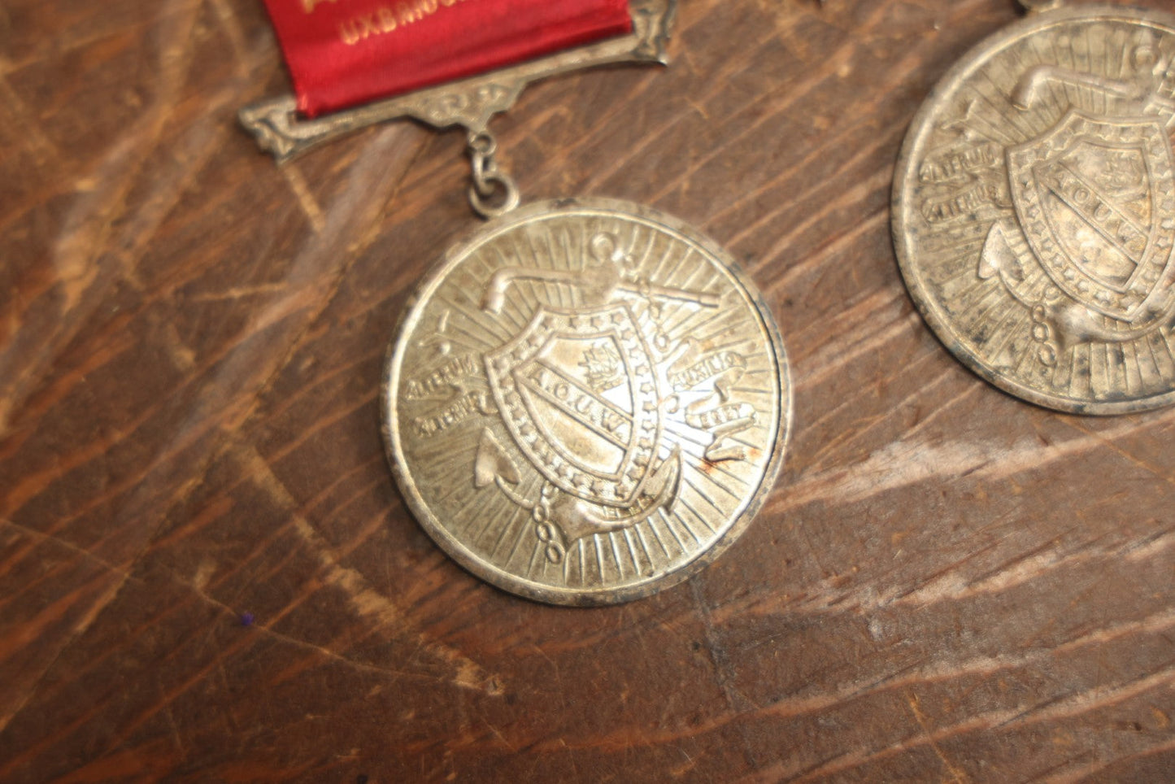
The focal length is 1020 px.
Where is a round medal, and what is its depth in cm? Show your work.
Pixel: (584, 401)
Opposite edges: (436, 538), (732, 267)
Size in pixels = √((732 − 436)² + (538 − 267)²) = 401 px
Actual size ≈ 3.1 cm
Distance = focal length × actual size / size in pixels = 1020 × 3.1 / 401 = 7.9 cm
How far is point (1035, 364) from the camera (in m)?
0.081
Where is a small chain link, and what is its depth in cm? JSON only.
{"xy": [489, 179], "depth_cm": 8.3}
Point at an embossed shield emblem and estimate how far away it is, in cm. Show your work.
Pixel: (581, 401)
Opposite edges: (544, 309), (626, 507)
Size in pixels = √((626 − 544)² + (507 − 309)²) = 214 px
Actual size ≈ 1.7 cm
Distance = focal length × actual size / size in pixels = 1020 × 1.7 / 214 = 8.1 cm
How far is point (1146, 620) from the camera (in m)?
0.081
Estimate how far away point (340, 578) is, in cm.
8.0
